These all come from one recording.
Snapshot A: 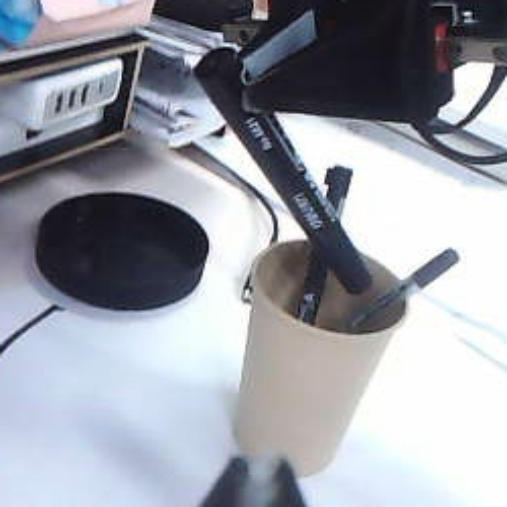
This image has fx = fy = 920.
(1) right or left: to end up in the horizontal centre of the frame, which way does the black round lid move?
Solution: Right
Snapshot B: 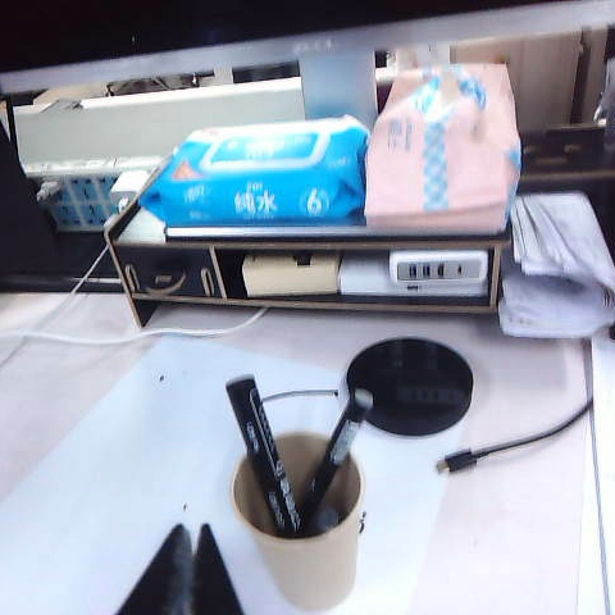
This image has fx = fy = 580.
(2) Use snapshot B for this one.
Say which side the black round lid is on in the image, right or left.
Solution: Right
